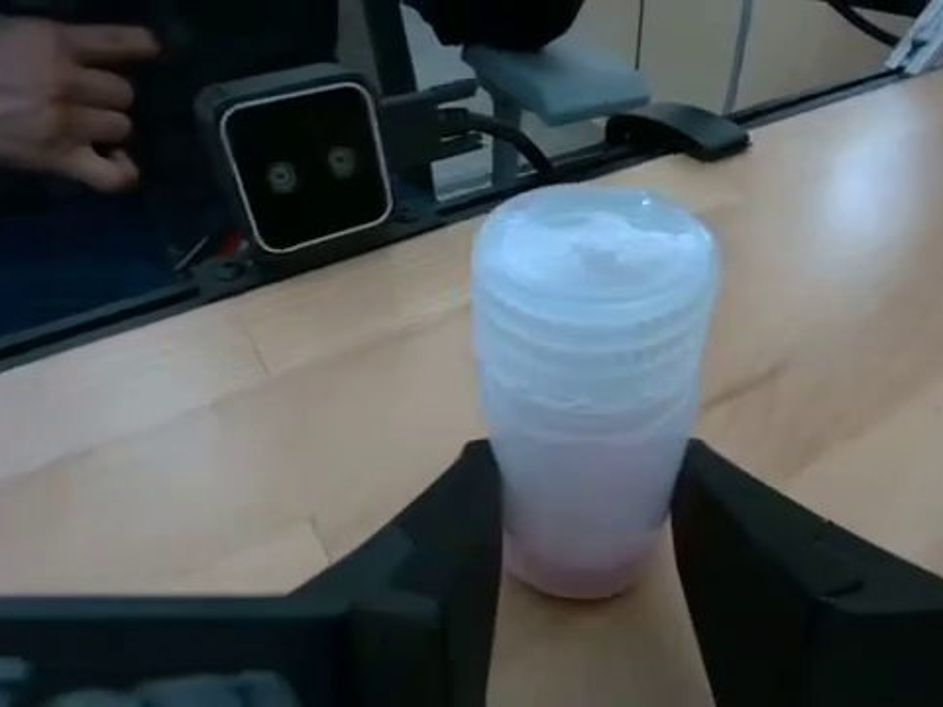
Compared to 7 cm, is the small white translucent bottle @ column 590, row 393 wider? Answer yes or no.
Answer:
no
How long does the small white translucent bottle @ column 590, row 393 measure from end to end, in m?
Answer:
~0.067 m
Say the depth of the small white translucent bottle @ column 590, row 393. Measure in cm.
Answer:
~8.2 cm
